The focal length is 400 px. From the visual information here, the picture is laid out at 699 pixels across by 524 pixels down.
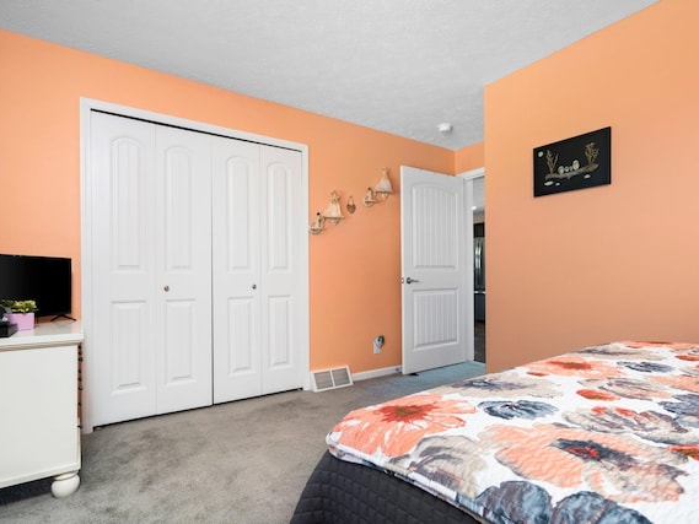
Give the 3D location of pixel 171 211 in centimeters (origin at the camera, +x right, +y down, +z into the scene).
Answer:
(-125, -35, 278)

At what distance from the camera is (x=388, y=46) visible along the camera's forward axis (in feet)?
7.92

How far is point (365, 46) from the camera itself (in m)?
2.41

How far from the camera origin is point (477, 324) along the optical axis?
24.4 ft

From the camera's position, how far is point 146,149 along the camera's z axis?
107 inches

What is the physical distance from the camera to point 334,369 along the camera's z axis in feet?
11.4

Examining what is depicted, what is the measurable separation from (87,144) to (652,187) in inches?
130

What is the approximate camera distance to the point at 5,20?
2.16 meters

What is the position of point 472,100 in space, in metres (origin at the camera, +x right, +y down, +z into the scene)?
(0.98, -1.29, 3.17)

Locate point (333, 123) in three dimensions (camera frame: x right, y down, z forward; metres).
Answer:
(-0.14, -1.25, 3.56)

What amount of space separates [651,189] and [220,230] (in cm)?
271

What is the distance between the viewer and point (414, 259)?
3912 millimetres

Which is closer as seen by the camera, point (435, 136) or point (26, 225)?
point (26, 225)

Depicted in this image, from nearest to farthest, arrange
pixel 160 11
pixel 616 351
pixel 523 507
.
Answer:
1. pixel 523 507
2. pixel 616 351
3. pixel 160 11

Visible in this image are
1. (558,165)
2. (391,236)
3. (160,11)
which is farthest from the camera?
(391,236)

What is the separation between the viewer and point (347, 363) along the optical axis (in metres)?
3.60

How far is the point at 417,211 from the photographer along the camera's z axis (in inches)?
155

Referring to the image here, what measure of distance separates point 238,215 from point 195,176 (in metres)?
0.42

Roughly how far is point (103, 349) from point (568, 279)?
9.77ft

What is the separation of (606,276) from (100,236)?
10.2ft

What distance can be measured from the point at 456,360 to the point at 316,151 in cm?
259

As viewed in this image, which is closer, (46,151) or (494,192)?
(46,151)

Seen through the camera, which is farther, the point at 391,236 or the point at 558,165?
the point at 391,236
